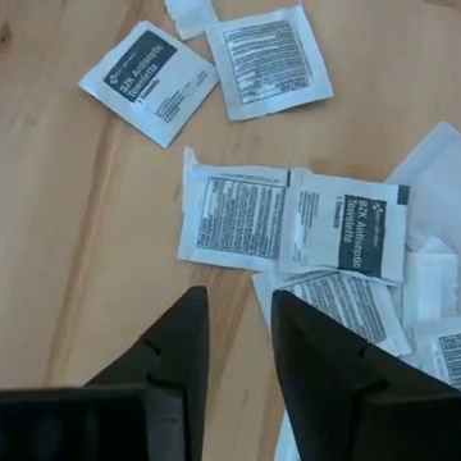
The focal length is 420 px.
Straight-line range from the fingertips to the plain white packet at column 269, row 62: 14 centimeters.
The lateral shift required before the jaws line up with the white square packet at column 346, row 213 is 5 centimeters to the right.
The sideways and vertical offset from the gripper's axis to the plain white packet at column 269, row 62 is 2 centimeters to the right and 7 centimeters up.
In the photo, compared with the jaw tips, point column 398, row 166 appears higher.
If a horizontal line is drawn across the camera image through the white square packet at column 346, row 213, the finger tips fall below it.
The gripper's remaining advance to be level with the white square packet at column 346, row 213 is 9 centimeters.
